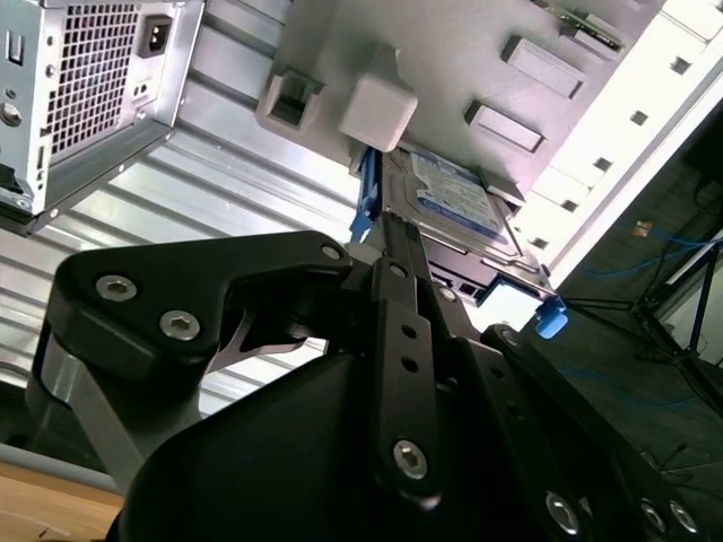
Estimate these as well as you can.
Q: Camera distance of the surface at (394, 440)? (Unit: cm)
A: about 6.7 cm
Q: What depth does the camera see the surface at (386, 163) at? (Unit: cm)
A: about 26.9 cm
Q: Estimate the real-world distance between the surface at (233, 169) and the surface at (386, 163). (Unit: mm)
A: about 153 mm
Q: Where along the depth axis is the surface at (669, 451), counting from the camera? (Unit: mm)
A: about 1724 mm
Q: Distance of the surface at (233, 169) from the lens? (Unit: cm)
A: about 36.3 cm
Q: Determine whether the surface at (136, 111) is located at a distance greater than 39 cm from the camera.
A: no
